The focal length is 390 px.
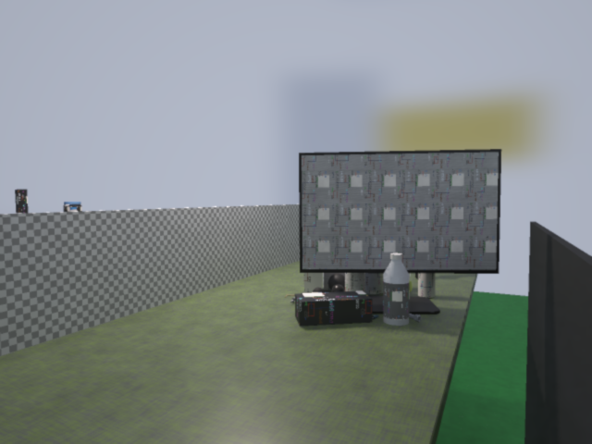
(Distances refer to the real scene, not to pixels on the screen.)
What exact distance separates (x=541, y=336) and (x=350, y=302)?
0.652 metres

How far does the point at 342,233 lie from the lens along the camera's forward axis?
118.3cm

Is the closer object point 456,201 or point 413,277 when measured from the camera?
point 456,201

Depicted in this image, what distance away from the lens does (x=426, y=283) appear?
49.81 inches

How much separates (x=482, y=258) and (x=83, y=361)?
1062 millimetres

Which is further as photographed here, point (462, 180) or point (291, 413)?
point (462, 180)

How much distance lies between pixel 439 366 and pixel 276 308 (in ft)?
1.762

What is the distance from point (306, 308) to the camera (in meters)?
1.006

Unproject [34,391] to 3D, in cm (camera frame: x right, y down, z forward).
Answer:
(-45.0, 29.2, 67.3)

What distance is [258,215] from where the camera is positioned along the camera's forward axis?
1718mm

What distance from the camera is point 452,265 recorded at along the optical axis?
3.817 ft

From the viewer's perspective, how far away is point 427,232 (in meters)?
1.164

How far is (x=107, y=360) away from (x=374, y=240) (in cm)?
76.1

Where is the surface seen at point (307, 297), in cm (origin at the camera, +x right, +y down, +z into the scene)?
(3.1, 20.2, 104.6)

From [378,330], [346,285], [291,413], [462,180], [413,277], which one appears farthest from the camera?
[413,277]

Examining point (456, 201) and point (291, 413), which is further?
point (456, 201)

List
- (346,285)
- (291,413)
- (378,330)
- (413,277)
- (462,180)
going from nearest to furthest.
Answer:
(291,413), (378,330), (462,180), (346,285), (413,277)

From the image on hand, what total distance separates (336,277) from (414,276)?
1.549 ft

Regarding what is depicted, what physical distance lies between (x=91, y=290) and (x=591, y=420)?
1065 millimetres

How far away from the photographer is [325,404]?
24.49 inches

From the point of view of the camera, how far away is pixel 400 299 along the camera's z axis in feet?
3.290

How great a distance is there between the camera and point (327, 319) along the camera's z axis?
1.016m

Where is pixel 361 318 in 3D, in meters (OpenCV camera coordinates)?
(0.171, 0.254, 1.028)
